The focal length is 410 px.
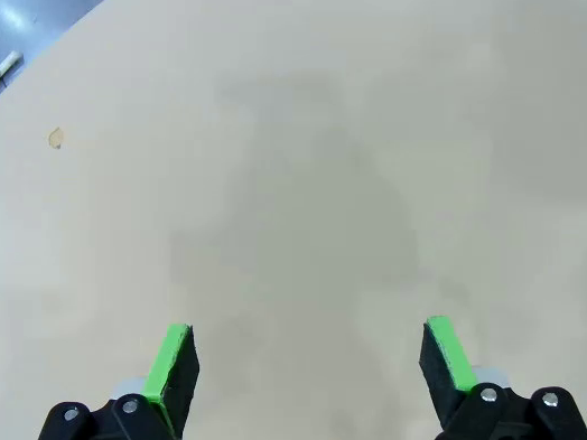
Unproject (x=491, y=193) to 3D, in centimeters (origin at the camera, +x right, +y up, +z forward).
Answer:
(12.8, 1.7, 24.2)

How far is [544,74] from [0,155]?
46.5cm

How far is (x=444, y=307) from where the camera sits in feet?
0.79

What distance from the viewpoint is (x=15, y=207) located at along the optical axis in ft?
0.98

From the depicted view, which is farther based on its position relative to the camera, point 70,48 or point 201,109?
point 70,48

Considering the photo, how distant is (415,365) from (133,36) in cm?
32.8

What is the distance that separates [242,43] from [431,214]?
0.18m

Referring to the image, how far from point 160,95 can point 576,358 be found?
13.98 inches

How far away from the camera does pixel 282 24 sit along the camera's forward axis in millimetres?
278

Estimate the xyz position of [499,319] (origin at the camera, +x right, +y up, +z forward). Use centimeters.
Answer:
(13.1, -6.4, 23.2)

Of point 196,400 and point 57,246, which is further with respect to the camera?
point 57,246

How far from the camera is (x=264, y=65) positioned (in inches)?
10.86

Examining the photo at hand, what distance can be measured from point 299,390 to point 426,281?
0.11 meters

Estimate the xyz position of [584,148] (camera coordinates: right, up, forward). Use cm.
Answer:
(20.7, 5.1, 23.5)

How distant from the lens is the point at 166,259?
27.0 centimetres

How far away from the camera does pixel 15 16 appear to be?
149.8 cm

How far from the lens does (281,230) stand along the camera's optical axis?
26.0cm

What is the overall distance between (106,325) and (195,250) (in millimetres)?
92

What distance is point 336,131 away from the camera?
0.26m

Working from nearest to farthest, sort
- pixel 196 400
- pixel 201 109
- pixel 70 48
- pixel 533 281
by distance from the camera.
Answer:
pixel 533 281, pixel 196 400, pixel 201 109, pixel 70 48

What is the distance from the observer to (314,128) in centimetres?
26.5

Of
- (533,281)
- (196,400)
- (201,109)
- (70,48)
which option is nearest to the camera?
(533,281)

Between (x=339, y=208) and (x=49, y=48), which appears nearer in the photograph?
(x=339, y=208)
